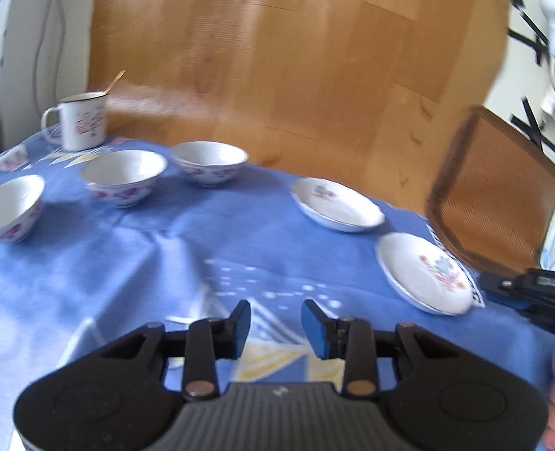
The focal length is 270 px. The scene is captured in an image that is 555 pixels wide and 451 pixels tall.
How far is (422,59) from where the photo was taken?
1.100ft

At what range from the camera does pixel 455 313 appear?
20.3 cm

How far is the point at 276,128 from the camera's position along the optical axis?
44.0 centimetres

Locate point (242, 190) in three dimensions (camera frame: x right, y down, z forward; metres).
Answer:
(-0.042, -0.041, 0.322)

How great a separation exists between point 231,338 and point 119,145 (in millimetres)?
405

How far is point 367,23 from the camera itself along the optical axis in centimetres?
32.0

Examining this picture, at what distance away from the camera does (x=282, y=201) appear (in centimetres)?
32.6

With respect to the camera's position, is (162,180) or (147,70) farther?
(147,70)

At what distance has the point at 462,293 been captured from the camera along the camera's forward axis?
22.9 centimetres

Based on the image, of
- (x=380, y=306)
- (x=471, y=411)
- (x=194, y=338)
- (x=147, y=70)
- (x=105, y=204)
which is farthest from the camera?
(x=147, y=70)

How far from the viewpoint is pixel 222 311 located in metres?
0.177

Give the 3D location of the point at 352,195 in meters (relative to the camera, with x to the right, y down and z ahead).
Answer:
(0.102, -0.042, 0.359)

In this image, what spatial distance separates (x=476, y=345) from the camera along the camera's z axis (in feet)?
0.624

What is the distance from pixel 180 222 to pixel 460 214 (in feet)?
1.538

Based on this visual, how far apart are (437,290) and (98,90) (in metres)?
0.660

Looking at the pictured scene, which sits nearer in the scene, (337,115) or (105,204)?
(105,204)

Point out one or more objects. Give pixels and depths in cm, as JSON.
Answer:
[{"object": "blue tablecloth", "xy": [127, 266], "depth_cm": 18.5}, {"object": "brown chair seat", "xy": [493, 197], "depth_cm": 39.9}, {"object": "white enamel mug", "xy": [83, 120], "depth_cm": 31.5}]
